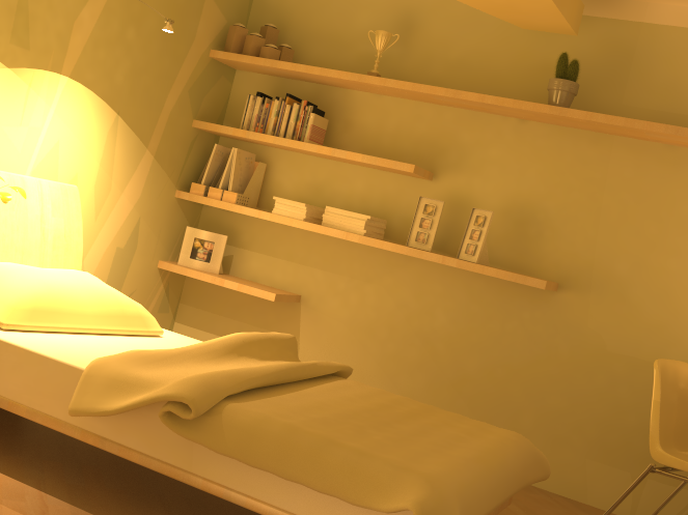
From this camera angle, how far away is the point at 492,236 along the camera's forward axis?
15.2 feet

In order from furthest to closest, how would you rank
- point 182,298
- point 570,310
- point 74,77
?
point 182,298
point 570,310
point 74,77

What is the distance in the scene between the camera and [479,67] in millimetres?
4715

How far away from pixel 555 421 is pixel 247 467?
2.24m

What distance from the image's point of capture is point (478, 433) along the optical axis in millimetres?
3198

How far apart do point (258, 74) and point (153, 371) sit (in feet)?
8.91

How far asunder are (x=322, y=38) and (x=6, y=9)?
6.21ft

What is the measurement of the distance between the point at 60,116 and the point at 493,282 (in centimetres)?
222

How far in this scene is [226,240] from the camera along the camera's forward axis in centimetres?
507

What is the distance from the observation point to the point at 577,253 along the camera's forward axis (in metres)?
4.47

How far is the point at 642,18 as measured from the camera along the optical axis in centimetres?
440

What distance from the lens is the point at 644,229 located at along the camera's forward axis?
4.35 m

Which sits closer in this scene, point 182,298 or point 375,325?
point 375,325

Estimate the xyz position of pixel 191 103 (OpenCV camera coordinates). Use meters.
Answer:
(-0.83, -0.84, 4.98)

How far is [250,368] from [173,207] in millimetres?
2266

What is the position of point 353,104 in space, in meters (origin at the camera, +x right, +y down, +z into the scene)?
(0.05, -0.84, 4.99)

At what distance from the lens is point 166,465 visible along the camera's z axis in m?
2.75

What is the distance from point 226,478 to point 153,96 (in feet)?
8.37

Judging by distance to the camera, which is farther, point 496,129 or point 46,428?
point 496,129

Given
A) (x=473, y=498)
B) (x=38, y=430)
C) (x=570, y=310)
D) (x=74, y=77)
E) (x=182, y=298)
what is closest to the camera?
(x=473, y=498)

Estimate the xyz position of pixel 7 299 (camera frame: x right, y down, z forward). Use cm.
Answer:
(-118, 15, 324)

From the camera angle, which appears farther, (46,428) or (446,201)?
(446,201)

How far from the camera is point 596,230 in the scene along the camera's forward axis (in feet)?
14.6
